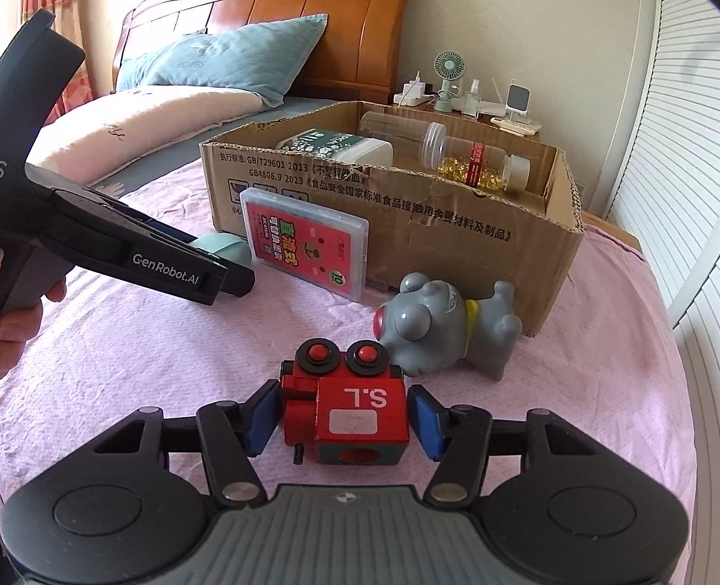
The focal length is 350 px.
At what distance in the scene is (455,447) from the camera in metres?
0.072

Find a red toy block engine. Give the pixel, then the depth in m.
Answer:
(346, 405), 0.120 m

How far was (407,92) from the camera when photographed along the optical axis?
976mm

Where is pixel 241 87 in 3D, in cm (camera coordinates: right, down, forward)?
(-34.8, -62.6, 89.2)

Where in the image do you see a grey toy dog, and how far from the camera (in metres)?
(443, 329), 0.159 metres

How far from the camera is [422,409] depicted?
10.7 centimetres

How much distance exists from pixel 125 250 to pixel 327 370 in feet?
0.292

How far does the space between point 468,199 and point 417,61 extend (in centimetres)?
120.6

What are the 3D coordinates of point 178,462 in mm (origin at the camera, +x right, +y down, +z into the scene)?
(-80, 75, 129)

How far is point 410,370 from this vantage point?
0.162m

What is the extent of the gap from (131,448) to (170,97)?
935 mm

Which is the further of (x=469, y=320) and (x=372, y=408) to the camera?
(x=469, y=320)

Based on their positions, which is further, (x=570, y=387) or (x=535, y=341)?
(x=535, y=341)

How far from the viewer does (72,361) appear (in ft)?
0.528

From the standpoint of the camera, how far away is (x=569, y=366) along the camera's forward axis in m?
0.186

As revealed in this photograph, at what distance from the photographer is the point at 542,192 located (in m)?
0.353

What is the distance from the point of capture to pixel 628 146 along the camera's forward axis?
872mm

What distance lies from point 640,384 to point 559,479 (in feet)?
0.631

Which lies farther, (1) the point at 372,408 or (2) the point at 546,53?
(2) the point at 546,53
